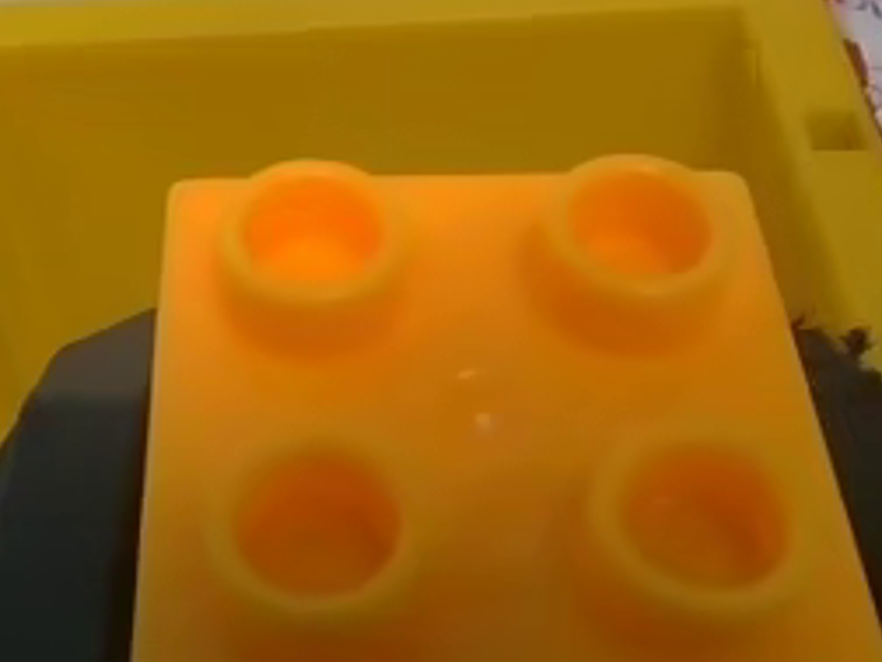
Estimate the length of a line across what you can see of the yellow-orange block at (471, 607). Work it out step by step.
Actual size ≈ 3.3 cm
Endpoints: (138, 607), (869, 607)
Size in pixels = 869 - 138 = 731 px
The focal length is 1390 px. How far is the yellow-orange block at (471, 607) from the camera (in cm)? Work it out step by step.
Distance = focal length * actual size / size in pixels = 1390 * 3.3 / 731 = 6.3 cm
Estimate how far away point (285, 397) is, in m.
0.068
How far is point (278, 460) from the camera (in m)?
0.064
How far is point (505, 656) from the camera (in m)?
0.061
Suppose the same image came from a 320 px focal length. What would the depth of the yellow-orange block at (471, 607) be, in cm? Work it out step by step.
Distance = focal length * actual size / size in pixels = 320 * 3.3 / 731 = 1.4 cm
